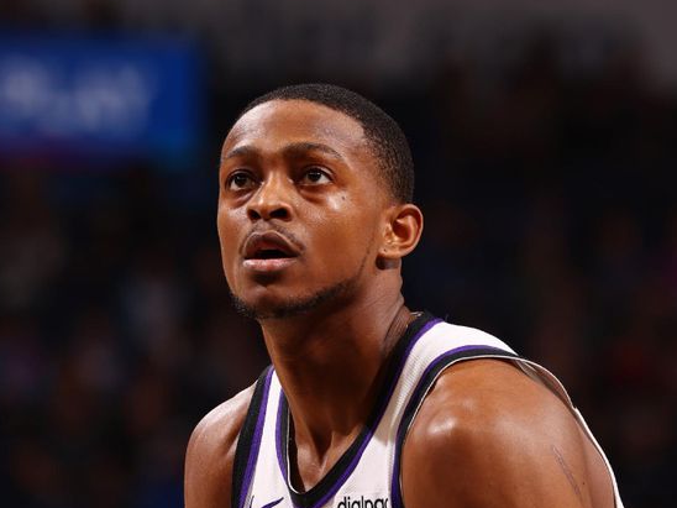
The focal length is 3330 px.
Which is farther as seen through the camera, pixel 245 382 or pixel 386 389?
pixel 245 382

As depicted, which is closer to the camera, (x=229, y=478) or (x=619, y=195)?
(x=229, y=478)

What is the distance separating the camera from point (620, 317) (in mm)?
19195

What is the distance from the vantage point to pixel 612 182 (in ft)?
69.5

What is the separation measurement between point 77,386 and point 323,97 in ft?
38.0

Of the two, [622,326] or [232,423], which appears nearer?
[232,423]

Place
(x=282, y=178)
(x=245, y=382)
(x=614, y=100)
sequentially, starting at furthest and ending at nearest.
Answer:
(x=614, y=100)
(x=245, y=382)
(x=282, y=178)

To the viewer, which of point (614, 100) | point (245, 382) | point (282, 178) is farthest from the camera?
point (614, 100)

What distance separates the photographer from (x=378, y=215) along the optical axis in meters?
6.27

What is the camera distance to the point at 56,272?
770 inches

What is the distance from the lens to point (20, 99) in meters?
18.7

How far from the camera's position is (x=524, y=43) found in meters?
22.6

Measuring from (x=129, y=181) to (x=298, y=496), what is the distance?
14.4 metres

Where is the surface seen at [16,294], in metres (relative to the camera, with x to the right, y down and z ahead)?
(-1.87, 0.24, 19.32)

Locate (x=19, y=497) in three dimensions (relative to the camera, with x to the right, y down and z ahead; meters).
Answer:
(-1.64, 1.25, 17.06)

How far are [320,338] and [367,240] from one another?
240 mm

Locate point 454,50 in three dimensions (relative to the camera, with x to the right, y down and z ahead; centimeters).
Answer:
(78, -138, 2256)

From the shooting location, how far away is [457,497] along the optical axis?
17.8 feet

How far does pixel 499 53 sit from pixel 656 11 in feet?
3.96

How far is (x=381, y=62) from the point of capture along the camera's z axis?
2239 cm

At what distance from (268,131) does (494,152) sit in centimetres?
1541

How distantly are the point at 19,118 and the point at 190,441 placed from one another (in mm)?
11551

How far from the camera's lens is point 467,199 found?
21.1 meters
